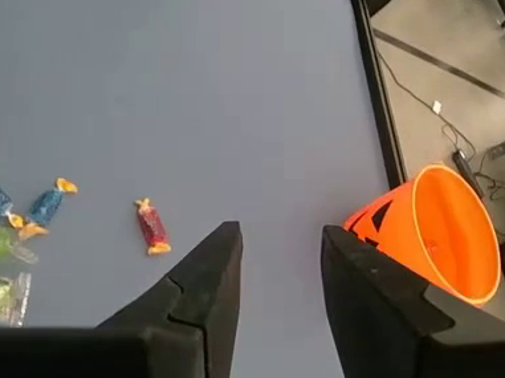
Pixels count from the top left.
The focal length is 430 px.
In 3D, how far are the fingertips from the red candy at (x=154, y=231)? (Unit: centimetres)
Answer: 28.4 centimeters
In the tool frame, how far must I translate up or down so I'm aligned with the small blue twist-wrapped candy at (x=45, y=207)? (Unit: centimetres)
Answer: down by 9.3 centimeters
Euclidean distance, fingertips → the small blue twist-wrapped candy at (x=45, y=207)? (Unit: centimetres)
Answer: 28.0 centimeters
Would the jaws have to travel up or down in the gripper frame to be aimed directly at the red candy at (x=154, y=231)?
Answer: down
